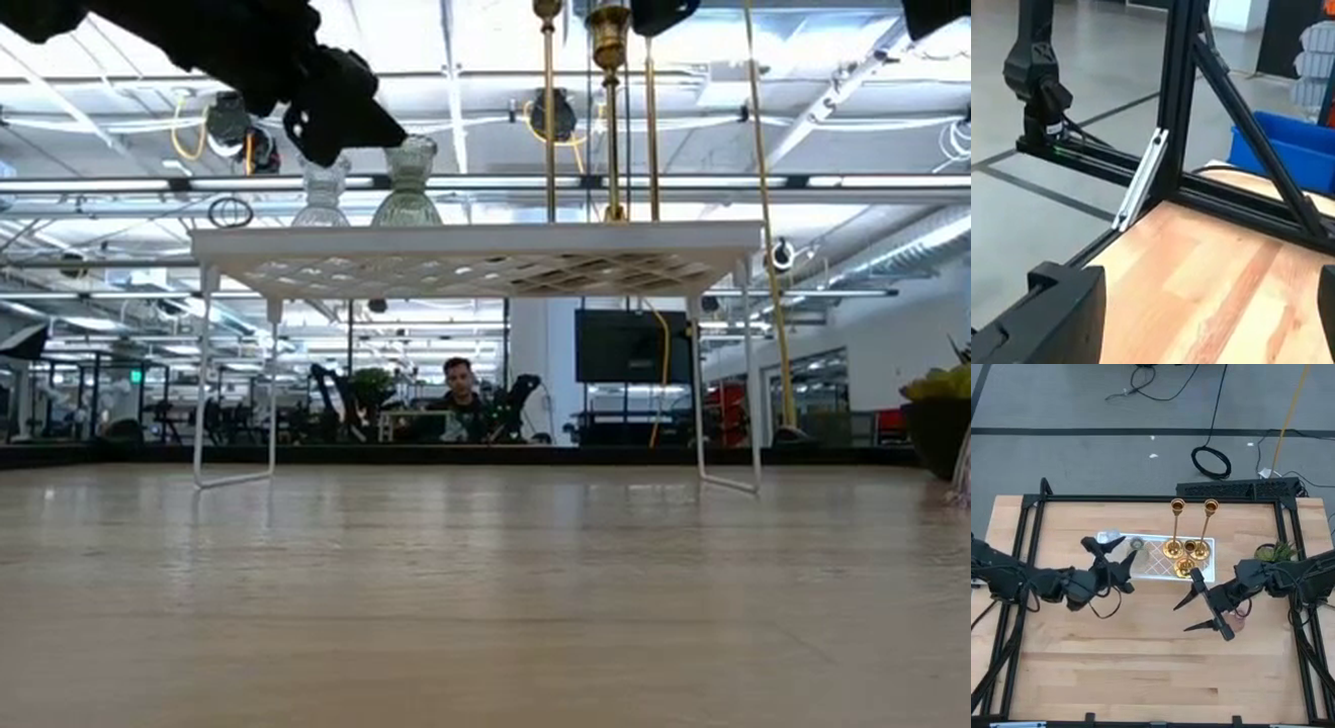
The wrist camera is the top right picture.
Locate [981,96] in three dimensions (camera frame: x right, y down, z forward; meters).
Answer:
(-1.195, -0.589, 3.295)

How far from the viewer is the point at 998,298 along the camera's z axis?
5.220 feet

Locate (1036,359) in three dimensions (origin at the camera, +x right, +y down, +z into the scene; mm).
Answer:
(-16, 25, 65)

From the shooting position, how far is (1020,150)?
775 millimetres

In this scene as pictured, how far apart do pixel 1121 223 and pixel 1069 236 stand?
4.629ft

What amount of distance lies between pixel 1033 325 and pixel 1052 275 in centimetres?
43.6

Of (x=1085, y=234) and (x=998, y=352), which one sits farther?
(x=1085, y=234)

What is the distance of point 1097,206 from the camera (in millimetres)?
2197

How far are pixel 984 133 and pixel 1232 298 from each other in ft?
8.371

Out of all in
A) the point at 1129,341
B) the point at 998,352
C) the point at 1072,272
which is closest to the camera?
the point at 998,352

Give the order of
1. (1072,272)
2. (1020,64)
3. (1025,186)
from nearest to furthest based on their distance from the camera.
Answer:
(1072,272) → (1020,64) → (1025,186)

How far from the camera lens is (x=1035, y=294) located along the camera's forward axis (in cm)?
48.0

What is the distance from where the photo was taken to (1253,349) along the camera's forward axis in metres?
0.433

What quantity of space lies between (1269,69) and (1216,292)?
3.942m

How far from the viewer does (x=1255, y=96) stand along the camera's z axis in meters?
3.744

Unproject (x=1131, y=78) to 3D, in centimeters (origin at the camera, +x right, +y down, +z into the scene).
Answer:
(-17.9, -85.6, 391.2)

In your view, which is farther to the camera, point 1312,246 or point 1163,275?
point 1312,246

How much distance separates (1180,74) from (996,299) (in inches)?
49.89

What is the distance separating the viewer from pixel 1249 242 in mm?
596

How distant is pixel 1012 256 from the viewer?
70.91 inches

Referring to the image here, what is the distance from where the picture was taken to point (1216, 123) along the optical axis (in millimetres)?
3280

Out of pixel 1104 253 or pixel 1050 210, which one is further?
pixel 1050 210

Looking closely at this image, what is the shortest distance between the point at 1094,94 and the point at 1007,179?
4.440ft
